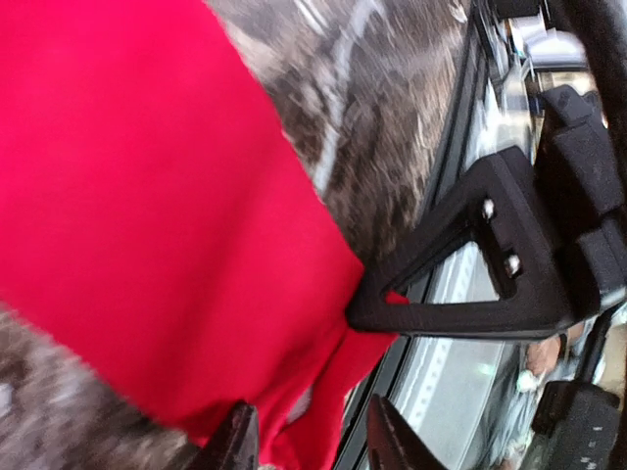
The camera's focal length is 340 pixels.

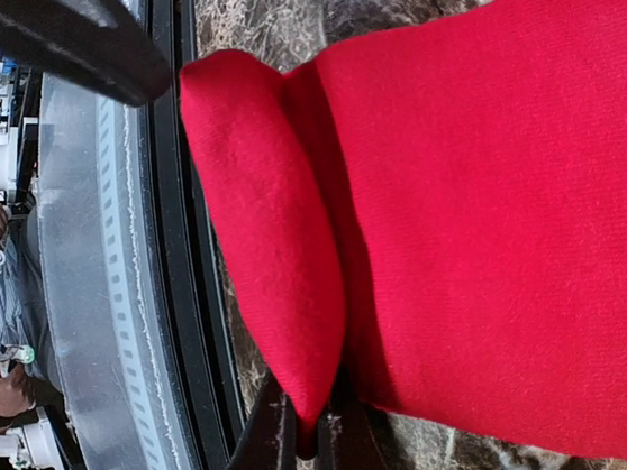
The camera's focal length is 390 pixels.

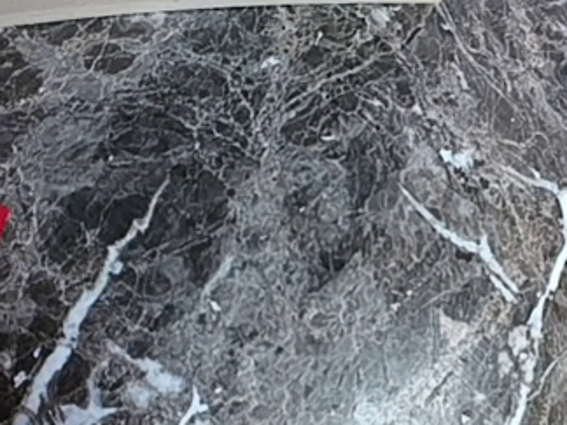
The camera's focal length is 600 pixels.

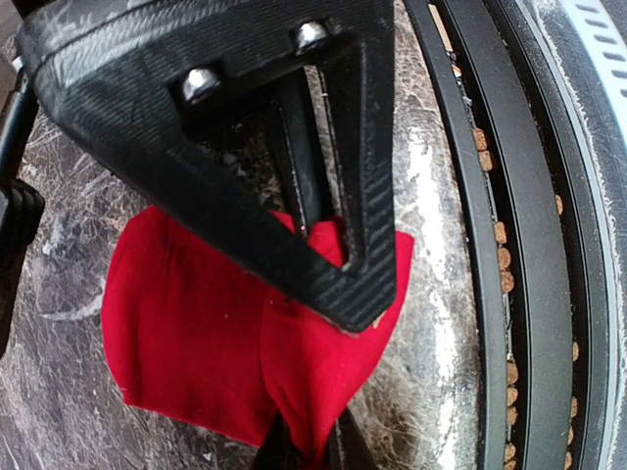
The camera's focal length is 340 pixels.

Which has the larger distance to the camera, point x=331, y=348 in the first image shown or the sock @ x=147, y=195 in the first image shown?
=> point x=331, y=348 in the first image shown
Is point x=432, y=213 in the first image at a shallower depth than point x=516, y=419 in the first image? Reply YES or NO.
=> YES
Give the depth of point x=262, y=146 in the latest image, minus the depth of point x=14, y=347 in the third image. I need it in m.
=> -0.059 meters
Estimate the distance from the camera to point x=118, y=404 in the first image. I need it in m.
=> 0.070 meters
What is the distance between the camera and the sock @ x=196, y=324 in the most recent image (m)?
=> 0.105 meters
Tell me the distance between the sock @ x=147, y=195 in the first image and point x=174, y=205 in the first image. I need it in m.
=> 0.007 meters
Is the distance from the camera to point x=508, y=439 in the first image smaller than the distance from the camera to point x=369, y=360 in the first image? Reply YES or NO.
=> NO
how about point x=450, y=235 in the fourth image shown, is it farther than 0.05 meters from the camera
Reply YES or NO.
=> YES
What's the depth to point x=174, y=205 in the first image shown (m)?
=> 0.077 meters
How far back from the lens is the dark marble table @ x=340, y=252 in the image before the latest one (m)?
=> 0.226 meters
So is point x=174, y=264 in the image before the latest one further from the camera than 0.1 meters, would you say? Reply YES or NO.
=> YES
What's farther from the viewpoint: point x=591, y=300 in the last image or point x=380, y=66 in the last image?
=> point x=591, y=300 in the last image
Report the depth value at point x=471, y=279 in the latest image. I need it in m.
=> 0.102 meters
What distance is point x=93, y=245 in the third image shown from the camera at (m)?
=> 0.196 meters
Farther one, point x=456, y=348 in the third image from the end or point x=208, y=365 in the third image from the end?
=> point x=208, y=365 in the third image from the end
